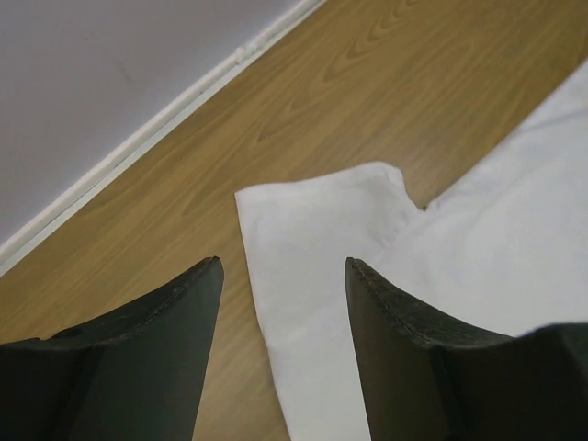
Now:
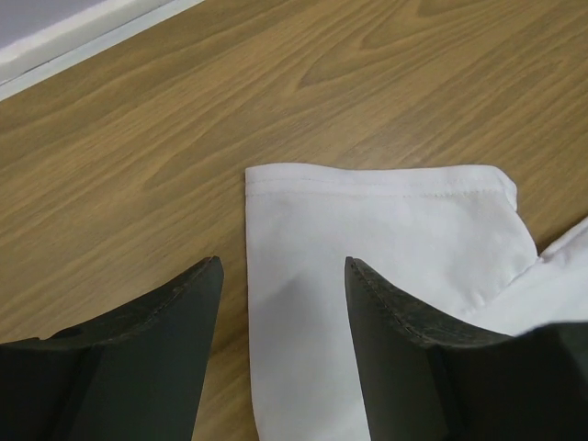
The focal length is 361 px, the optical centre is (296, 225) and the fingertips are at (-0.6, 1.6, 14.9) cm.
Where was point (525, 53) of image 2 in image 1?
[400, 85]
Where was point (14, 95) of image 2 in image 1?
[112, 181]
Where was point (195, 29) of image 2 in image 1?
[196, 124]
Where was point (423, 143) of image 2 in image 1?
[338, 156]
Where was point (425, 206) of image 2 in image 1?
[343, 193]
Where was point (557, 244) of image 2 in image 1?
[435, 199]
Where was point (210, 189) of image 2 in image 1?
[217, 208]
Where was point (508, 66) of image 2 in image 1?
[389, 95]
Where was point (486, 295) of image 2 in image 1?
[389, 239]
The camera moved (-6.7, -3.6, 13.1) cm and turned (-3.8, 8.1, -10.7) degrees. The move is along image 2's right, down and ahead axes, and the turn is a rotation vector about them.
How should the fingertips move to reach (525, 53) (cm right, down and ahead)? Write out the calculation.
In image 1: (400, 85)
Lens distortion: small
With the camera's turn undone = (400, 85) rotated by (3.8, -8.1, 10.7) degrees = (375, 79)
Disparity in x = 375 - 525 = -150 px
Pixels from centre = 375 - 296 = 79 px
Depth = (focal length * move right - pixels from centre * move ahead) / disparity = (361 * (-6.7) - 79 * 13.1) / (-150) = (-2418.7 - 1034.9) / (-150) = -3453.6 / (-150) = 23.0 cm
Right of the camera: about 14.8 cm
Down from the camera: about -11.1 cm
Offset = (right, down, depth) - fingertips = (14.8, -11.1, 23.0) - (-0.6, 1.6, 14.9) = (15.4, -12.7, 8.1) cm
Would the fingertips close on that exact spot? no
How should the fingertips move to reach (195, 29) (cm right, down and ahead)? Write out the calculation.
In image 1: (196, 124)
Lens distortion: small
With the camera's turn undone = (196, 124) rotated by (3.8, -8.1, 10.7) degrees = (160, 69)
Disparity in y = 69 - 29 = 40 px
Pixels from centre = 69 - 225 = -156 px
Depth = (focal length * move down - pixels from centre * move ahead) / disparity = (361 * (-3.6) - (-156) * 13.1) / 40 = (-1299.6 - (-2043.6)) / 40 = 744 / 40 = 18.6 cm
Right of the camera: about -5.3 cm
Down from the camera: about -10.3 cm
Offset = (right, down, depth) - fingertips = (-5.3, -10.3, 18.6) - (-0.6, 1.6, 14.9) = (-4.7, -11.9, 3.7) cm
Would the fingertips close on that exact spot? no
